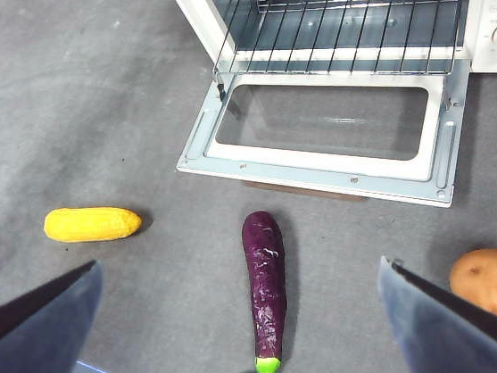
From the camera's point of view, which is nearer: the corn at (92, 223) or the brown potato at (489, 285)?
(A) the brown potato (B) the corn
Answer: A
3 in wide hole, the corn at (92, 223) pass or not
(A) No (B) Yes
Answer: B
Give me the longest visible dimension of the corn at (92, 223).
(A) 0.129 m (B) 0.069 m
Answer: A
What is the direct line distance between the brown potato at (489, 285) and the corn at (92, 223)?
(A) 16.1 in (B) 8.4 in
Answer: A
